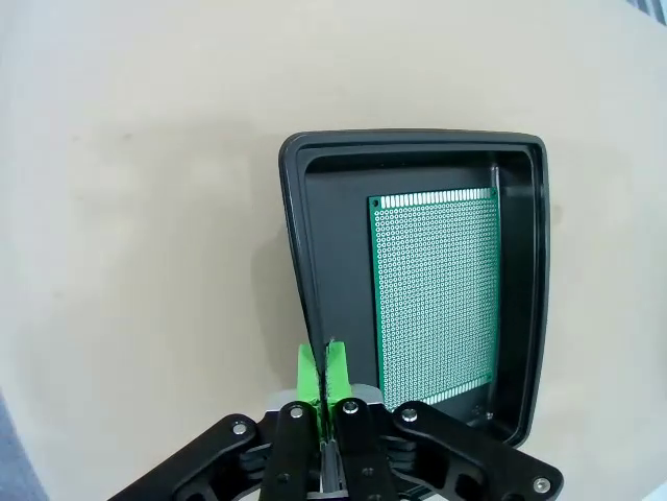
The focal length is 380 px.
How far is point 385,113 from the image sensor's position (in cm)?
18.0

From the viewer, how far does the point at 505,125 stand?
0.191 meters

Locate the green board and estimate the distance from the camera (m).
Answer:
[437,293], 0.177 m

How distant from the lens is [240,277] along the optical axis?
0.181 metres

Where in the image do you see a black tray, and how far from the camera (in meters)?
(294,231), 0.126 meters

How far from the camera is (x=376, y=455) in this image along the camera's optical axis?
0.268ft

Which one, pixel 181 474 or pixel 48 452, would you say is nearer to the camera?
pixel 181 474

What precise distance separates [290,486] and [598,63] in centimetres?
30.3

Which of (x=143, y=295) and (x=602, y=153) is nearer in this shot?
(x=143, y=295)

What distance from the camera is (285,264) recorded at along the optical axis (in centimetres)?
18.3

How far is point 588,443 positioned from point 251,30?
15.53 inches

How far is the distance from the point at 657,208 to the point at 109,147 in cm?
38.1

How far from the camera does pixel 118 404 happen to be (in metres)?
0.180

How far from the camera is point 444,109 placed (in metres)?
0.184

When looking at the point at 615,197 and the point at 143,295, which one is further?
the point at 615,197

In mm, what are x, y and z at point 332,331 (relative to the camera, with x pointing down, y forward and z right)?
(33, 165, 0)

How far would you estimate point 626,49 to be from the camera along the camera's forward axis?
20.0 cm

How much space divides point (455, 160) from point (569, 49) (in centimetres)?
14.3

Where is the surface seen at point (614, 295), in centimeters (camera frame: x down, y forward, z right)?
(3.0, 22.5, 21.0)
